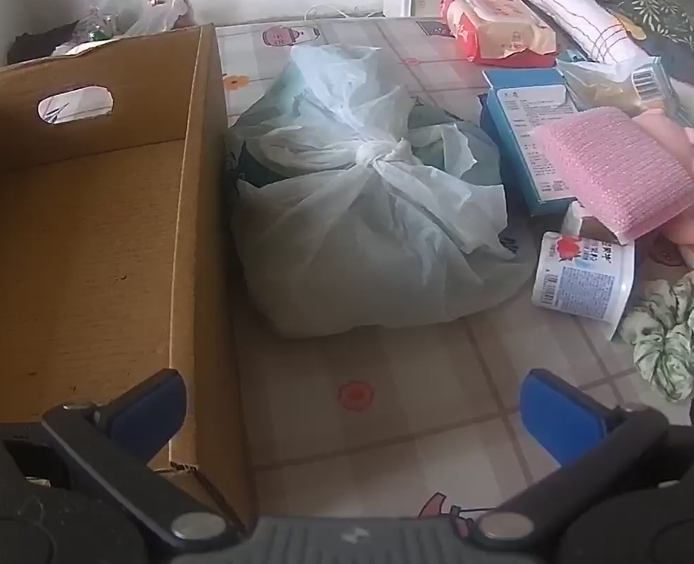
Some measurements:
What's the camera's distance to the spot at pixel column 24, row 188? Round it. around 43 cm
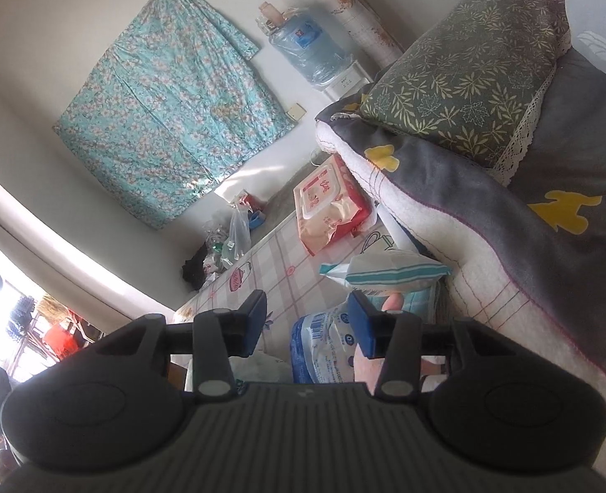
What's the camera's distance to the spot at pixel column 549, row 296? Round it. around 17 cm
